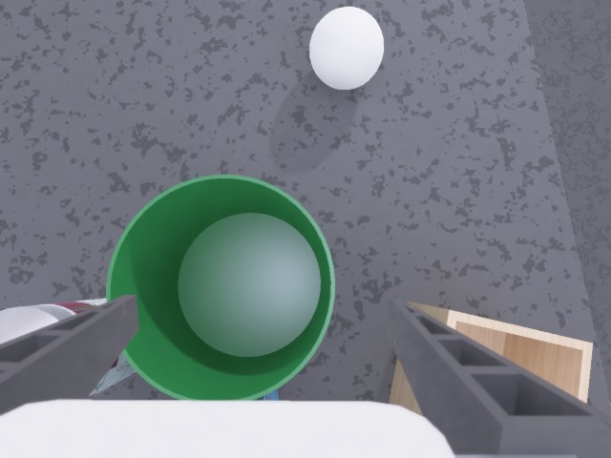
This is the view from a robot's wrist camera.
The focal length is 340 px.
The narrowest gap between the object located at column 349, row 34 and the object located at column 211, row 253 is 127 millimetres.
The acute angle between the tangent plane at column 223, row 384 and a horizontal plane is 90°.
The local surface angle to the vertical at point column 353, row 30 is 80°.
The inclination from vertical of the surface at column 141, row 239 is 0°.
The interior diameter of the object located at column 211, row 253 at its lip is 128 millimetres.
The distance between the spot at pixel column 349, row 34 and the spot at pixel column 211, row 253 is 220 millimetres.
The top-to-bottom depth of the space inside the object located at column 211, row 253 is 110 millimetres.
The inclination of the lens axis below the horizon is 82°.
